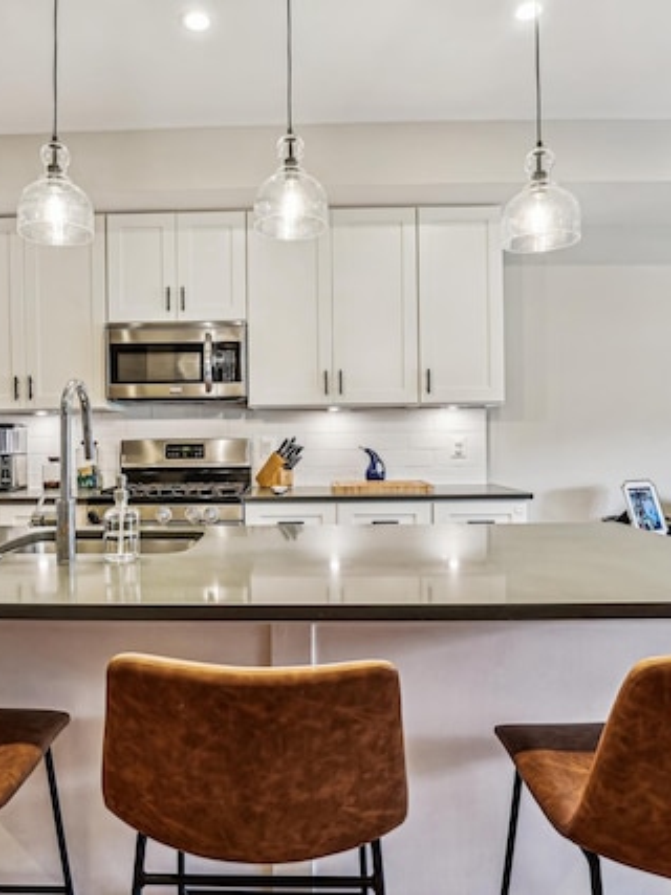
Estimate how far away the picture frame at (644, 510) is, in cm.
358.8
